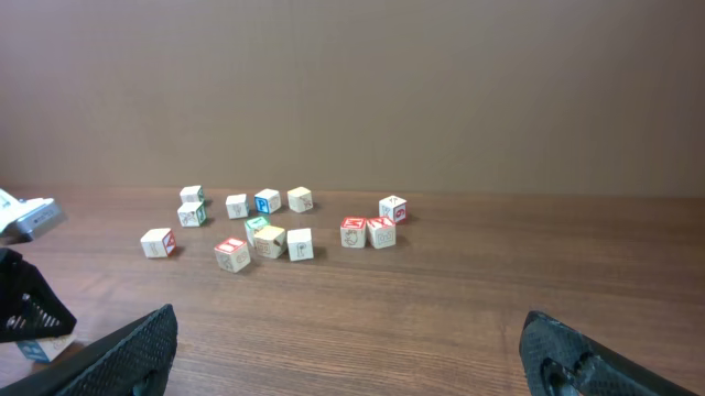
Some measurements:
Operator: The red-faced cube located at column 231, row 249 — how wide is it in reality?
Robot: 3.8cm
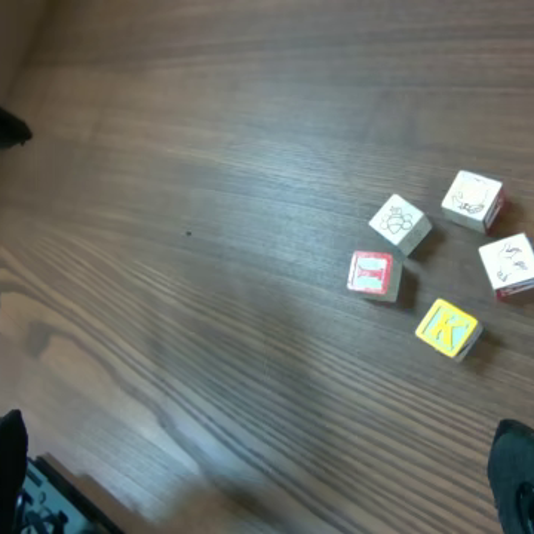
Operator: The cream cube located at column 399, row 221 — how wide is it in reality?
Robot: 3.6cm
